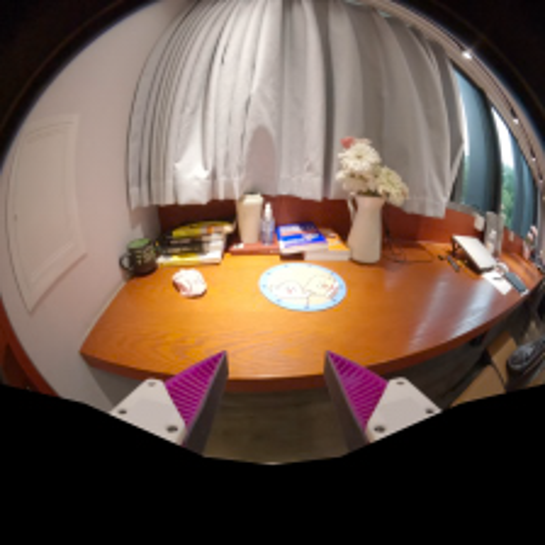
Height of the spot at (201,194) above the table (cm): 21.5
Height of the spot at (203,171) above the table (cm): 27.8
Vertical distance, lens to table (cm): 30.0
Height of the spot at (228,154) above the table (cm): 32.1
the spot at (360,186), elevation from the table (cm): 24.3
